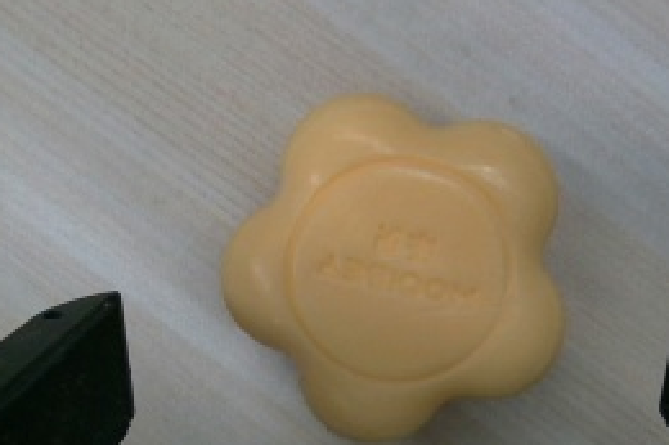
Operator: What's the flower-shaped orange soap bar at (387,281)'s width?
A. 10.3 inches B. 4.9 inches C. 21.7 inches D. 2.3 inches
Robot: D
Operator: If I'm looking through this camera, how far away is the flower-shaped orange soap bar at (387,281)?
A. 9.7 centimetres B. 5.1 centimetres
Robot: A
